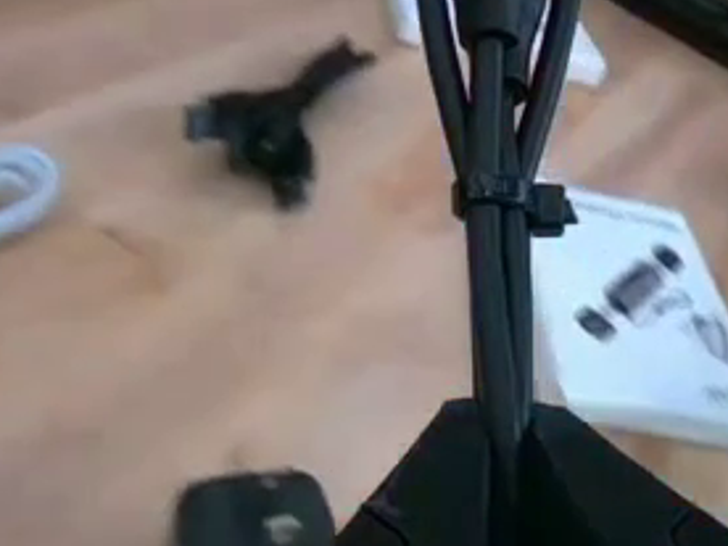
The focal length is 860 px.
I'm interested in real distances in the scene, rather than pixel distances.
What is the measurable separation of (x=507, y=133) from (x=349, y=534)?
5.6 centimetres

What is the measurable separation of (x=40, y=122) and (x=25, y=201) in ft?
0.20

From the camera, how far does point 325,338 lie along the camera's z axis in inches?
10.75

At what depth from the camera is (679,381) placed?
0.28 m

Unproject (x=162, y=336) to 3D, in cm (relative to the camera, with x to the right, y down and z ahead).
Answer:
(-5.8, 1.8, 25.6)

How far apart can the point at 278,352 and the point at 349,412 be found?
0.03 metres

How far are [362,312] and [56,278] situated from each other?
3.69 inches

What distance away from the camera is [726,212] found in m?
0.41

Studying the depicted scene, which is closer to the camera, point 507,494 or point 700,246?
point 507,494

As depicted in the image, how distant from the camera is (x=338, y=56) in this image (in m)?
0.37

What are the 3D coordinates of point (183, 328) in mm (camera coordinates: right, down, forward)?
(-53, 17, 261)

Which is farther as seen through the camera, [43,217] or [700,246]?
[700,246]

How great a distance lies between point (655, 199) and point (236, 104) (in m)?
0.20

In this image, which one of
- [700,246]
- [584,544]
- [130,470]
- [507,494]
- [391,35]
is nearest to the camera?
[584,544]

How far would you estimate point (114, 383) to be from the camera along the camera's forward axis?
0.24 meters

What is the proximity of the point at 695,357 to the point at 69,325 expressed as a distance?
0.672ft

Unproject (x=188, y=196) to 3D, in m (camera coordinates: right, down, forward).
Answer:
(-0.060, -0.026, 0.305)

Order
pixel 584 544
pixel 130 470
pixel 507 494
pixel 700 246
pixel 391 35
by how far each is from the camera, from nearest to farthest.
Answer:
pixel 584 544, pixel 507 494, pixel 130 470, pixel 700 246, pixel 391 35

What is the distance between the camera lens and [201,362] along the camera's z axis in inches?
9.93

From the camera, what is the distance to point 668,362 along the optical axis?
0.949 ft

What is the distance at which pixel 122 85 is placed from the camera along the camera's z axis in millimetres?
342

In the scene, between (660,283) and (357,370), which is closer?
(357,370)

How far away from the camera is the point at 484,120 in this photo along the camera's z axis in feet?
0.35
